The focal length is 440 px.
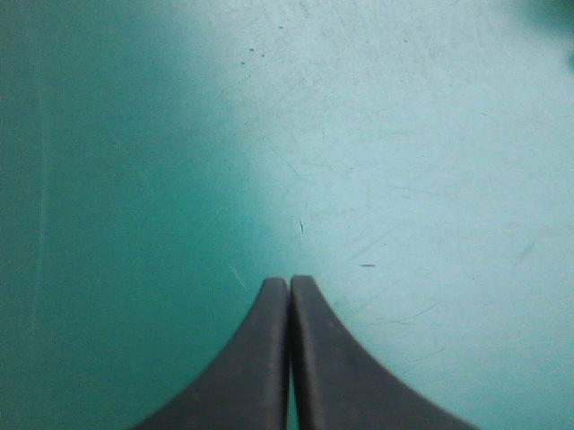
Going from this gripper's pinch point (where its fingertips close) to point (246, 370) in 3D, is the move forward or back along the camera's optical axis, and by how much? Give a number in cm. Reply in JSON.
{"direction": "back", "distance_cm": 4.6}

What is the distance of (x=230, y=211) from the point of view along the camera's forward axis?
1.014 ft

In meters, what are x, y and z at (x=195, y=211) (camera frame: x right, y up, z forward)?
(-0.062, -0.013, 0.311)

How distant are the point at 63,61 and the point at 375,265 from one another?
11.26 inches

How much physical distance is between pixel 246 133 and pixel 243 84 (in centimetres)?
4.0

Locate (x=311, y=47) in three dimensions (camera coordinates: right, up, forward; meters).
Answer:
(0.022, 0.112, 0.341)

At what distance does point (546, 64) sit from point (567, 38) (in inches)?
1.09

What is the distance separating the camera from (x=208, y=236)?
305 millimetres

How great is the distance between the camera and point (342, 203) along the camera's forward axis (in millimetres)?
304

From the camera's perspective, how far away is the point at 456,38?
33.2 cm

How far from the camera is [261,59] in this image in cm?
34.2

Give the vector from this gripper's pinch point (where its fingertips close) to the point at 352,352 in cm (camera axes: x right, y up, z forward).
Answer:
(1.1, 0.3, -4.0)

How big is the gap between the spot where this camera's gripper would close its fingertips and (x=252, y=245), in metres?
0.182

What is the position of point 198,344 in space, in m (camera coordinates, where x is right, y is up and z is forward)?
(-0.054, -0.097, 0.285)

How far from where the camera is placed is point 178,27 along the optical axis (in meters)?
0.356

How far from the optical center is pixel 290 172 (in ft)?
1.030

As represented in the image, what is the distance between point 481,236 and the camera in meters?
0.290

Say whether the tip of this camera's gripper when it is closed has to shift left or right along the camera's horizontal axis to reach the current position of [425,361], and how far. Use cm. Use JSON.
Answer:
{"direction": "right", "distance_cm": 8.5}

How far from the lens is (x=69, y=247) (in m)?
0.311

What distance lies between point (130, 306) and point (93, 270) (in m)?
0.037

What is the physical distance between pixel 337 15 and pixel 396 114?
0.310ft

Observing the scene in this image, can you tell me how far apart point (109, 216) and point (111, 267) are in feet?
0.120
